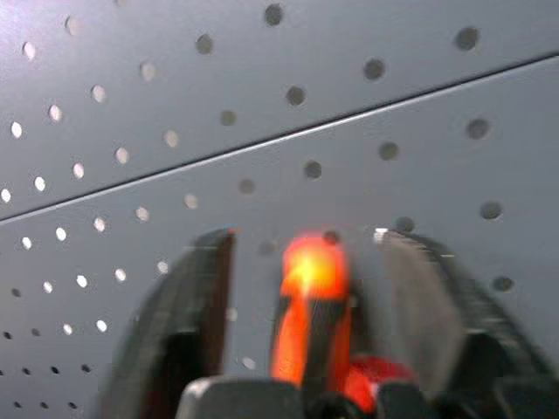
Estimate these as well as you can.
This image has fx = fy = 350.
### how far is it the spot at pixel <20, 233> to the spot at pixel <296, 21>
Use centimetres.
17.5

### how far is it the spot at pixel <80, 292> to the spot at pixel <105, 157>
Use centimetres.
7.6

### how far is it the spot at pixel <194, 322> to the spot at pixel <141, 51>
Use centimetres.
11.3

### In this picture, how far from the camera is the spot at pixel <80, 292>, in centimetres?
17.7

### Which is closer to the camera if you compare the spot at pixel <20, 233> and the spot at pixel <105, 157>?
spot at pixel <105, 157>

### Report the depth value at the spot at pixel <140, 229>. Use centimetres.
15.4

